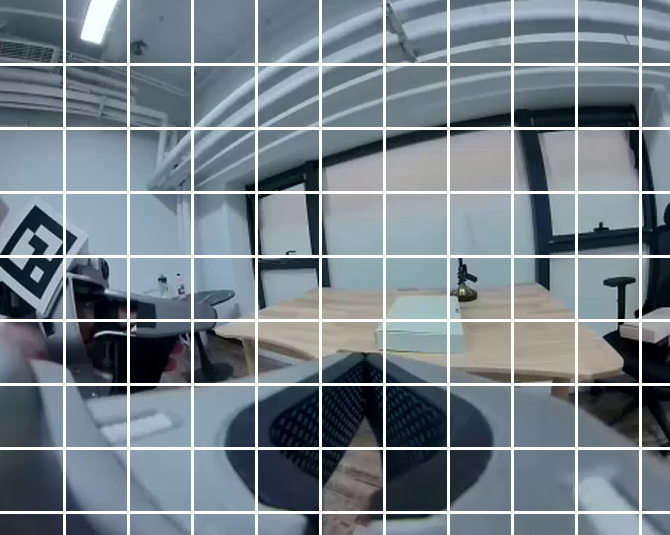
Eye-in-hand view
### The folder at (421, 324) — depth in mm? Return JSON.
{"answer_mm": 580}

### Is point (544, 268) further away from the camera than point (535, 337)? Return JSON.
{"answer": true}

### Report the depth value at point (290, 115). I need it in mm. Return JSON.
{"answer_mm": 1301}

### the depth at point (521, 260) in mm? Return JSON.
{"answer_mm": 1090}

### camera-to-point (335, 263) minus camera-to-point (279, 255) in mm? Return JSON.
{"answer_mm": -397}

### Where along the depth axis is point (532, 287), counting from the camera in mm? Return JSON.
{"answer_mm": 761}

